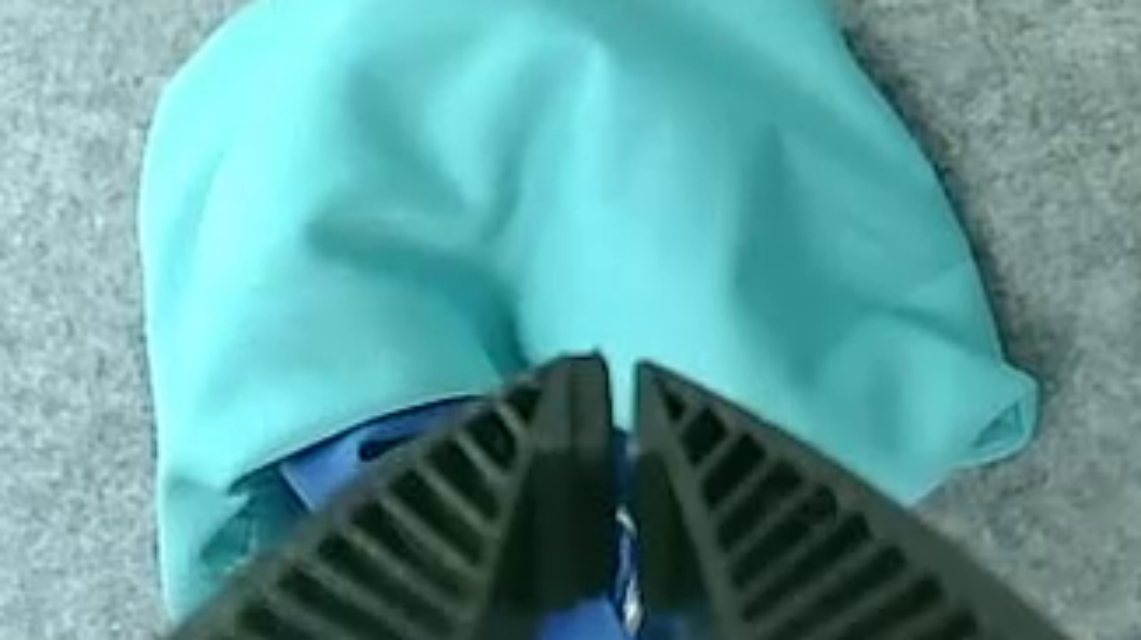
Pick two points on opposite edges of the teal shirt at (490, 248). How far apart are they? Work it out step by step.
Real size ≈ 15.9 cm
Edges: (145, 300), (934, 182)
Size in the image = √((934 − 145)² + (300 − 182)²) = 798 px
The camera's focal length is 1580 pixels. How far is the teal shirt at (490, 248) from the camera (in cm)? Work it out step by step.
Distance = focal length × real size / size in the image = 1580 × 15.9 / 798 = 31.5 cm
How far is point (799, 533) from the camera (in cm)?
11.1
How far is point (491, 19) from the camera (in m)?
0.306
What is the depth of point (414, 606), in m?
0.102
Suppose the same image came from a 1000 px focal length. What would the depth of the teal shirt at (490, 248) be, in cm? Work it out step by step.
Distance = focal length × real size / size in the image = 1000 × 15.9 / 798 = 19.9 cm
